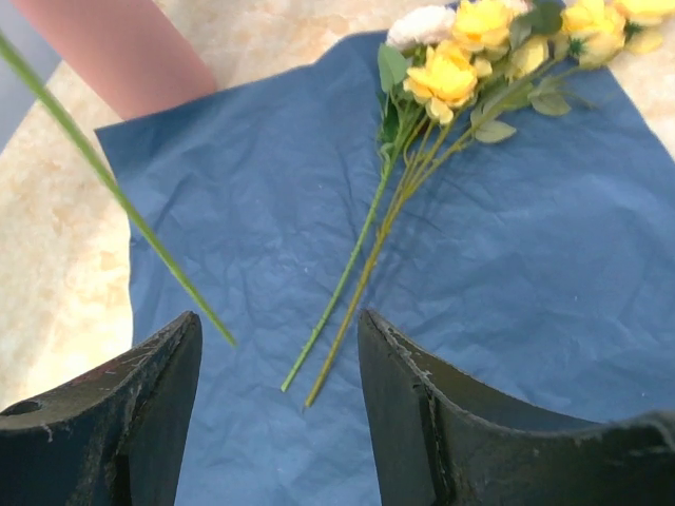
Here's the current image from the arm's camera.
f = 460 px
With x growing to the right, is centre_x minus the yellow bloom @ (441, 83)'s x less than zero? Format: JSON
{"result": "yes"}
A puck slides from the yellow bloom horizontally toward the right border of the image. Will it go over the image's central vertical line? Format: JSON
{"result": "no"}
